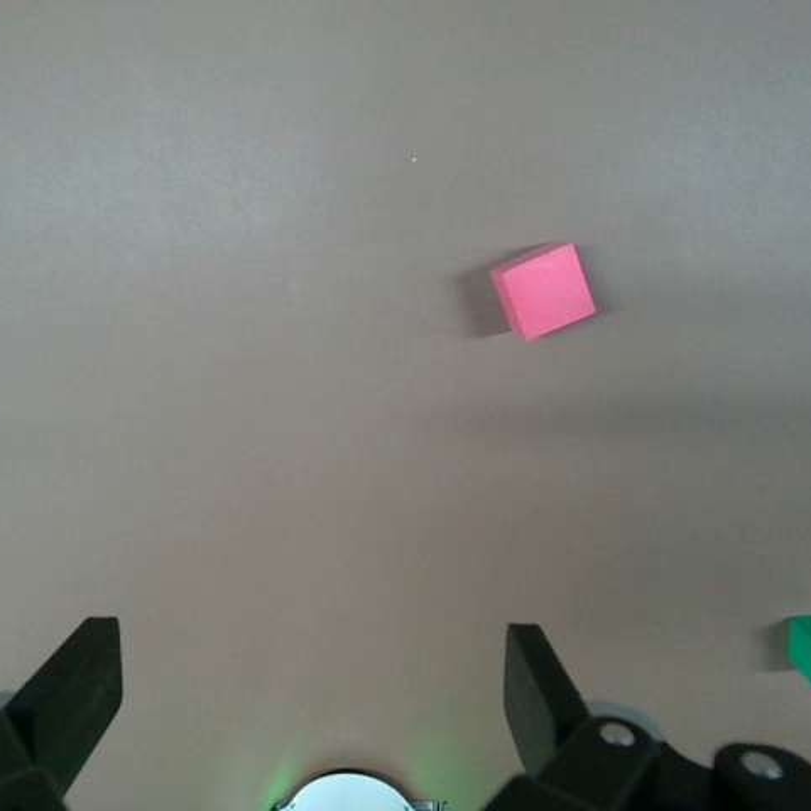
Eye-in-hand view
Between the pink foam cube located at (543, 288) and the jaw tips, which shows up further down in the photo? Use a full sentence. The jaw tips are further down in the photo.
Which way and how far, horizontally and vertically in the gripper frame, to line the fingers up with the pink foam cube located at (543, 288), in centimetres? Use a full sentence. The alignment correction needed for the pink foam cube located at (543, 288) in the end effector's frame is 15.9 centimetres right and 13.0 centimetres up.
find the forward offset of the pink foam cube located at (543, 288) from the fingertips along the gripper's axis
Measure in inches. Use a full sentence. Ignoring sideways offset, the pink foam cube located at (543, 288) is ahead of the fingertips along the gripper's pointing direction by 14.5 inches.
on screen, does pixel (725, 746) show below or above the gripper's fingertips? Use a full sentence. Pixel (725, 746) appears below the gripper's fingertips in the 2D image.
